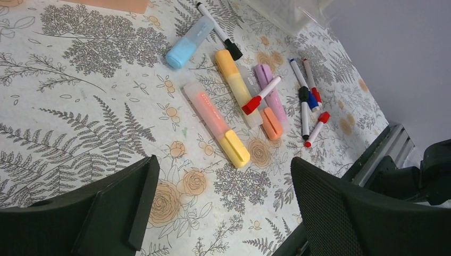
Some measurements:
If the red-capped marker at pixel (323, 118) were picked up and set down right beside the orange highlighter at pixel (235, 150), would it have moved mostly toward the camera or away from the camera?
toward the camera
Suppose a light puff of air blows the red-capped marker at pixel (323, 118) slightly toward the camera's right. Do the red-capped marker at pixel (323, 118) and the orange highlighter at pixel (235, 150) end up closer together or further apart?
further apart
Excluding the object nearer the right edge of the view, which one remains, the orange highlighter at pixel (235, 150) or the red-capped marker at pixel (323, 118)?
the orange highlighter
